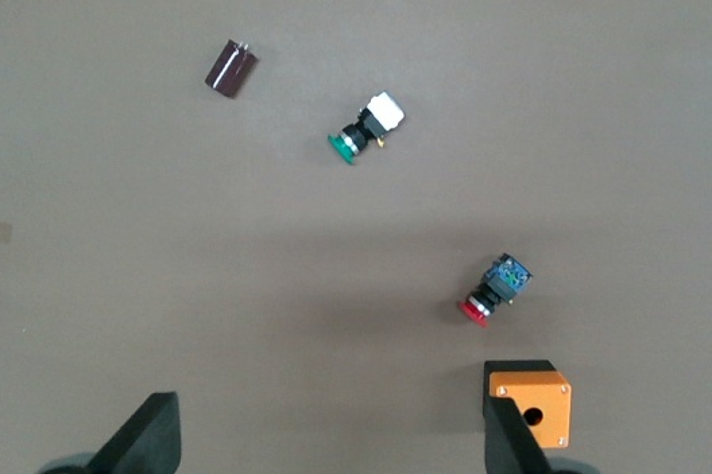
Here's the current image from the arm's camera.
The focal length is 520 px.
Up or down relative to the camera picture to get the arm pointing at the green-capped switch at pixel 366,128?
Up
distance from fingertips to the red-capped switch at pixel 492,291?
42.2 cm
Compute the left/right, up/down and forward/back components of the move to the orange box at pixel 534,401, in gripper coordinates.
Right 18.4 cm; down 17.5 cm; forward 35.7 cm
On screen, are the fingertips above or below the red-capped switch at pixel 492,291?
Below
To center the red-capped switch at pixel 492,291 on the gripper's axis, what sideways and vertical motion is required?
Right 14.5 cm; down 6.6 cm
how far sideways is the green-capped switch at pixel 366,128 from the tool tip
Right 0.9 cm
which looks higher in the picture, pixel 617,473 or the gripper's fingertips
The gripper's fingertips
